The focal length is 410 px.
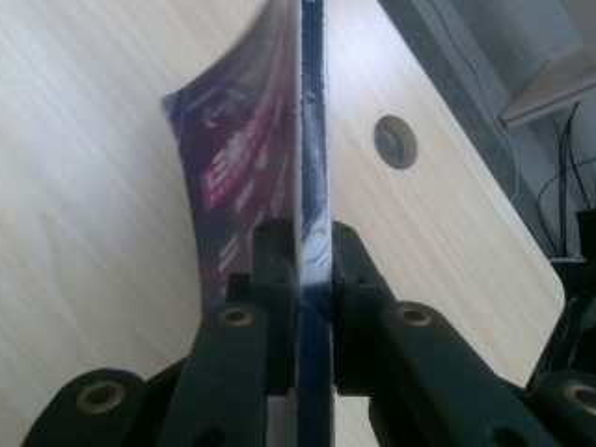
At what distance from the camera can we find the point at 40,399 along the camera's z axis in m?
0.19

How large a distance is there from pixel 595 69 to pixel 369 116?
4.538 ft

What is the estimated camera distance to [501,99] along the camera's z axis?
1591 mm

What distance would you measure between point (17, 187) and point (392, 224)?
26.7 cm

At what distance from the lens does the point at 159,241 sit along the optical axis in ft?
0.78

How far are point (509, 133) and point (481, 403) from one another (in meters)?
1.74

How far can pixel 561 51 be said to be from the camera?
1.73m

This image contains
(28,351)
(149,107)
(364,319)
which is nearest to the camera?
(364,319)

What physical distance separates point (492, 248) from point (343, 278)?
36.9 centimetres

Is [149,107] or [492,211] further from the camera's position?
[492,211]

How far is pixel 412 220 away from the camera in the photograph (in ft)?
1.17

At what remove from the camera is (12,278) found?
7.68 inches

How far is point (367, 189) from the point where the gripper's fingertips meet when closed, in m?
0.23

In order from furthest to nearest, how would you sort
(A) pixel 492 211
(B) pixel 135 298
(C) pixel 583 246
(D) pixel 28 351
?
1. (C) pixel 583 246
2. (A) pixel 492 211
3. (B) pixel 135 298
4. (D) pixel 28 351

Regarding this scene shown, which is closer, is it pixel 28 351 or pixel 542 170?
pixel 28 351

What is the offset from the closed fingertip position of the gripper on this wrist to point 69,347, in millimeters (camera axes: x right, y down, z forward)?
(-119, 59, 91)

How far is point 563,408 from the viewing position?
58 millimetres

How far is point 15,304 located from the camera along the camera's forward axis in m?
0.19

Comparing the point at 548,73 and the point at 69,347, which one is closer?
the point at 69,347

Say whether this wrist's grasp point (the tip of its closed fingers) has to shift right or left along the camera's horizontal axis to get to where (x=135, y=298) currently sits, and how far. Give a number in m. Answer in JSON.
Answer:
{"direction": "left", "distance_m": 0.092}

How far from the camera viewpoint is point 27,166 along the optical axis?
0.21 m

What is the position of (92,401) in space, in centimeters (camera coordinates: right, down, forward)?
(-3.0, 2.6, 5.5)

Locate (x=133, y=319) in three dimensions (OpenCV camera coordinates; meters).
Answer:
(-0.094, 0.055, 0.222)

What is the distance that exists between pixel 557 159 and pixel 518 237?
60.40 inches

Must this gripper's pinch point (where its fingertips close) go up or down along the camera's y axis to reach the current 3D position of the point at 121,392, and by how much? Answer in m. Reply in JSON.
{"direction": "down", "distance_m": 0.018}

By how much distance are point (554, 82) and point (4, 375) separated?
5.701 ft

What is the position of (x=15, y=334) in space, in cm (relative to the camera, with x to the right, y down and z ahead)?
(-14.3, 5.6, 19.2)
